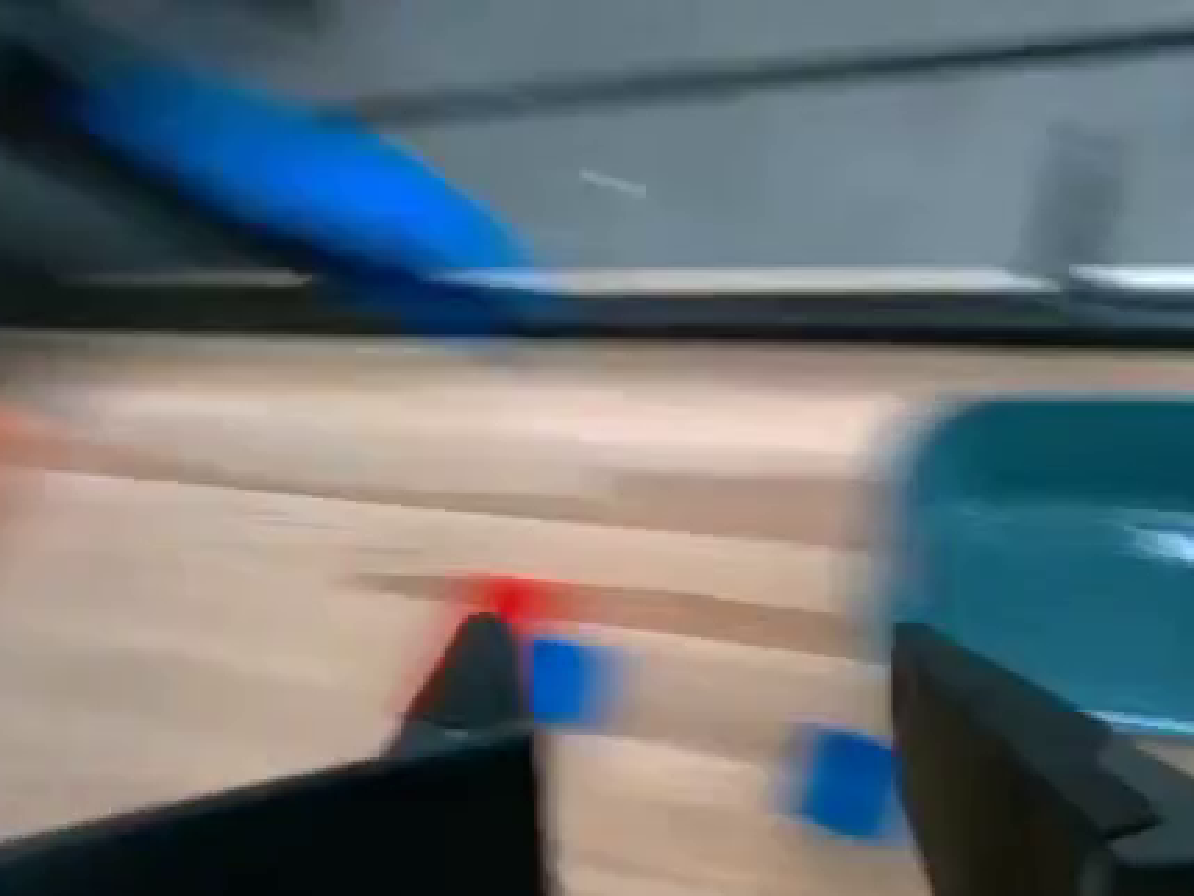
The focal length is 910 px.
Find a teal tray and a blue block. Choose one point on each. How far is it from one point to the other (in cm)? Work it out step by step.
Teal tray: at (1123, 530), depth ≈ 32.3 cm
Blue block: at (844, 797), depth ≈ 31.0 cm
Gap across the image ≈ 13.6 cm
Depth gap = 32.3 - 31.0 = 1.3 cm
Straight-line distance = √(gap across the image² + depth gap²) = √(13.6² + 1.3²) = 13.7 cm
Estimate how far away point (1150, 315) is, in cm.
35.0
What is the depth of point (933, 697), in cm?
9.0
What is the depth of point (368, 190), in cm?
19.2
